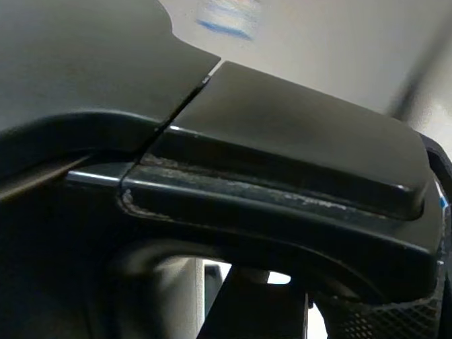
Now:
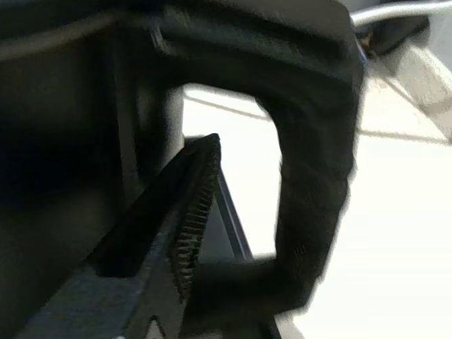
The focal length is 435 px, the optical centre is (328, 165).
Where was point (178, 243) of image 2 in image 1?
on the gripper
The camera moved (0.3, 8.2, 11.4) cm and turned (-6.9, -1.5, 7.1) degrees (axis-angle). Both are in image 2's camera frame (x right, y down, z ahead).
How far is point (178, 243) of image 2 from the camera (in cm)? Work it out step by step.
Match in image 1: it moves with the camera, so can't triangulate
Depth by eye: about 8.6 cm
